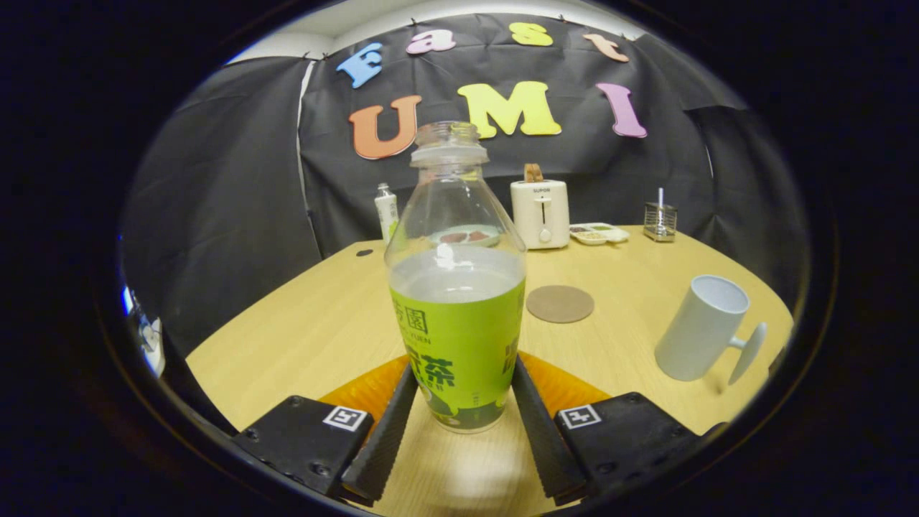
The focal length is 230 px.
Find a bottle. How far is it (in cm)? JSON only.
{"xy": [454, 252], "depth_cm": 8.4}
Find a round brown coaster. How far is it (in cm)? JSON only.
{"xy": [560, 304], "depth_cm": 28.6}
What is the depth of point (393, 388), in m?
0.099
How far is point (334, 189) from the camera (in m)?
0.770
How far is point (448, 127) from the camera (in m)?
0.084
